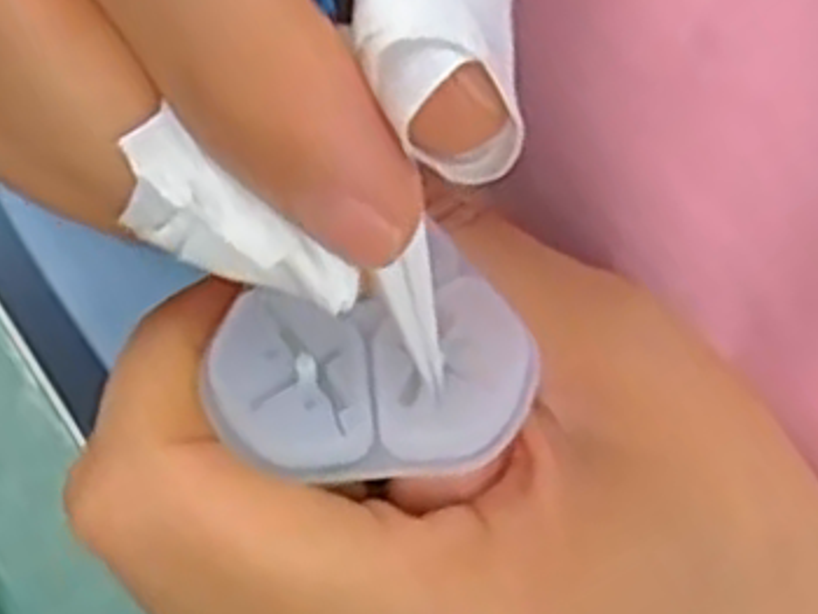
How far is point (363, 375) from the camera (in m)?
0.152
